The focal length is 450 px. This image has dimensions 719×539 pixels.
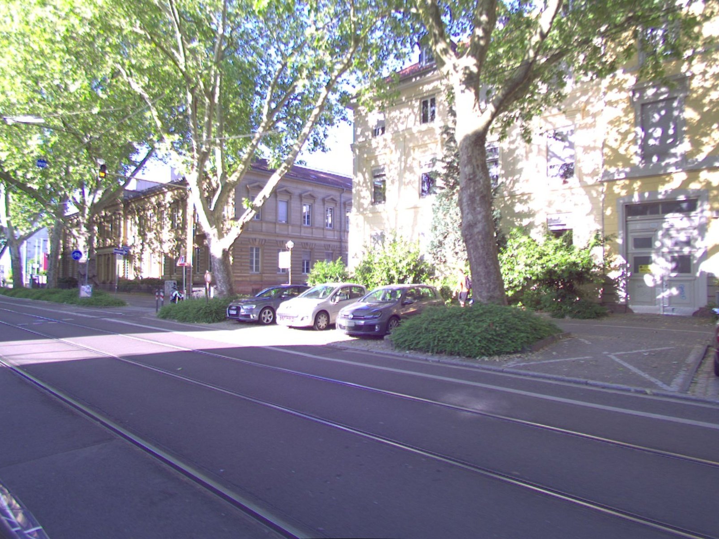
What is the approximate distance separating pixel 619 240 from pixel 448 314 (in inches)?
438

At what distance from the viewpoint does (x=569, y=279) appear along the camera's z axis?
16.3m

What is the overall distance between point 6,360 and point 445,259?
50.8ft

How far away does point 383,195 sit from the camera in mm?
30139

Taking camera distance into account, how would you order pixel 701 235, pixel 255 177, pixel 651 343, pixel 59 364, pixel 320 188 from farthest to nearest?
pixel 320 188, pixel 255 177, pixel 701 235, pixel 651 343, pixel 59 364

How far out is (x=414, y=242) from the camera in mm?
25058

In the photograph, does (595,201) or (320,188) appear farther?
(320,188)

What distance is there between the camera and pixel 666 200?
1712 centimetres

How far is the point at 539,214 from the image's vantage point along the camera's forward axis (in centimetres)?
2072

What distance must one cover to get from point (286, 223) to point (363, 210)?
45.0 ft

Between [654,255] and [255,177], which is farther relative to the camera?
[255,177]

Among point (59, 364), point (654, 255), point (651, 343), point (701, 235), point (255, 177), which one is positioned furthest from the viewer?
point (255, 177)

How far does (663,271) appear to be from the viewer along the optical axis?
56.9 feet

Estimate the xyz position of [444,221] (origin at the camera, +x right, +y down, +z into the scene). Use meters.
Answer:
(3.59, -1.98, 18.97)

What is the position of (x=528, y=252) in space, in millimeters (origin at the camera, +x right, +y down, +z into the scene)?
(6765, -664, 18110)

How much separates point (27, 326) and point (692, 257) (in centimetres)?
2360

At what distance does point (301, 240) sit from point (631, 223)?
1089 inches

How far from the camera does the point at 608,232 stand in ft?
60.0

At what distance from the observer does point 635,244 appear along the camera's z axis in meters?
18.0

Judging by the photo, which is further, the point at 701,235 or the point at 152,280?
the point at 152,280

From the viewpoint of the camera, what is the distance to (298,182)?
40.0 metres

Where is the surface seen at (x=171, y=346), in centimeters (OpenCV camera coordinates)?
(-437, 174, 1034)

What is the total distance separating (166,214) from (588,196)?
38449 millimetres
